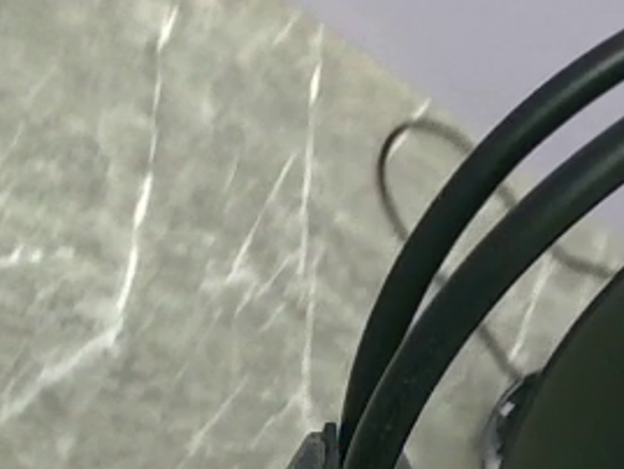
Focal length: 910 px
Input: does the spot at pixel (x=578, y=439) sit further than 3in away from the lens
Reply YES or NO.
Output: YES
Input: does the spot at pixel (x=77, y=68) sit further than 15in away from the lens
Reply YES or NO.
Output: YES
Input: does the spot at pixel (x=96, y=191) sit further than 10in away from the lens
Reply YES or NO.
Output: YES
